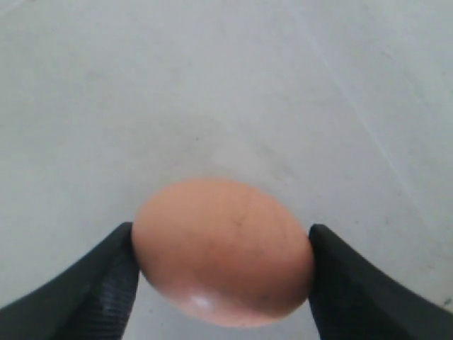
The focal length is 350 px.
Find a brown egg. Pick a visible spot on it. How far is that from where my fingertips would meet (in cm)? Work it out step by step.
Where the fingertips would meet: pixel (223, 248), depth ≈ 12.0 cm
Brown egg: pixel (219, 247), depth ≈ 9.4 cm
Forward = object depth - fingertip depth = 9.4 - 12.0 = -2.6 cm
Right of the fingertips ≈ -0.1 cm
Down from the fingertips ≈ -0.7 cm
Straight-line distance = sqrt(forward^2 + right^2 + down^2) = sqrt((-2.6)^2 + (-0.1)^2 + (-0.7)^2) = 2.7 cm
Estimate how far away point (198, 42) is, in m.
0.14
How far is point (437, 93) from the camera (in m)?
0.15
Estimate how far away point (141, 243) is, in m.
0.10
